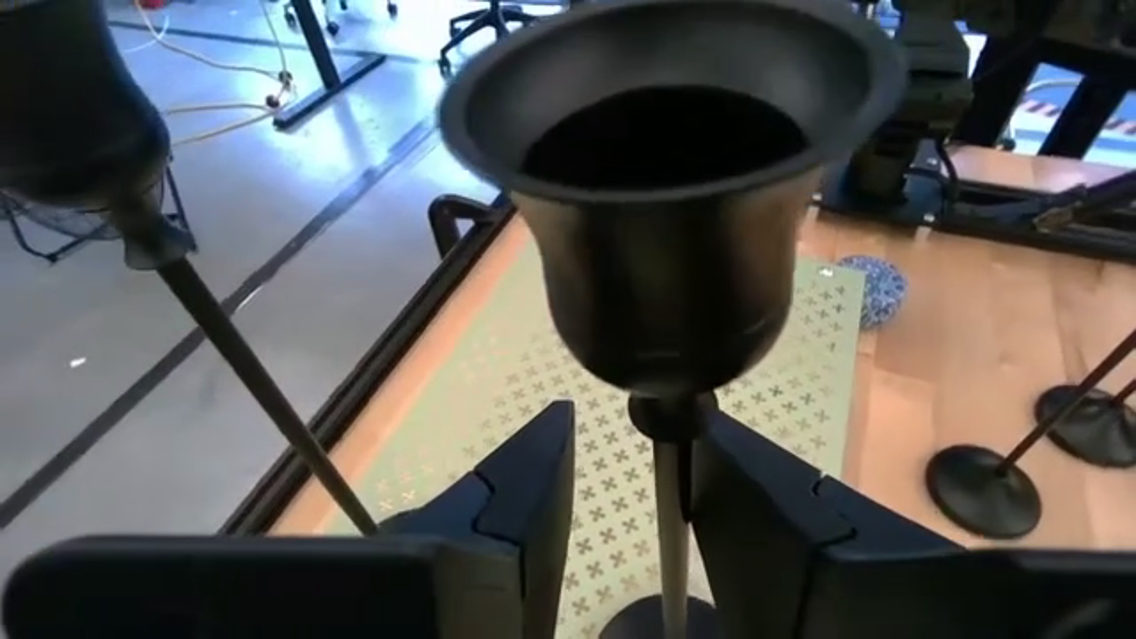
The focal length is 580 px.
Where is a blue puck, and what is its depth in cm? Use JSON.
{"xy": [884, 283], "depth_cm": 49.1}
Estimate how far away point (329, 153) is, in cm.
246.9
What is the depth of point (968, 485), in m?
0.39
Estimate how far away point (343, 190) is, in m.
2.27
